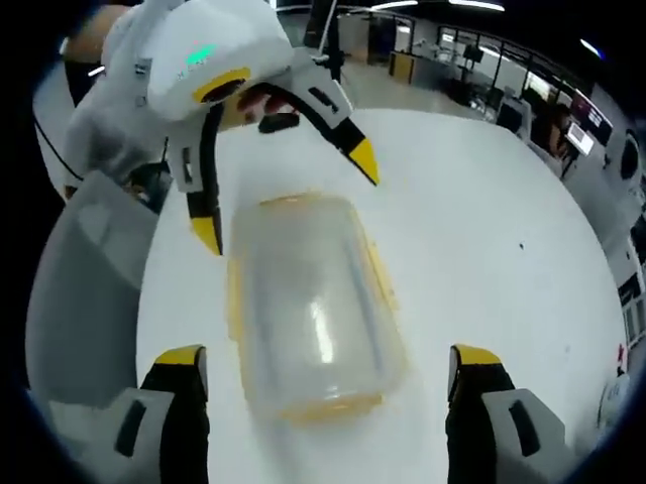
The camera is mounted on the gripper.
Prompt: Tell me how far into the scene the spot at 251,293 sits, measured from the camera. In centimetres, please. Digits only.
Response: 22.0

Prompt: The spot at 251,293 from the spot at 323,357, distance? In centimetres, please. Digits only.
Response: 10.2

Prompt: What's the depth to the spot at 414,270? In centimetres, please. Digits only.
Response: 23.1

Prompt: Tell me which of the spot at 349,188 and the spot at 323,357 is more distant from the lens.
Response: spot at 349,188

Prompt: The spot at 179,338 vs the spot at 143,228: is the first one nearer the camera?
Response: Yes

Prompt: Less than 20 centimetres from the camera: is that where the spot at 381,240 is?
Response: No

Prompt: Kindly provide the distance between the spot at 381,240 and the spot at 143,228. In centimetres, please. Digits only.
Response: 38.7

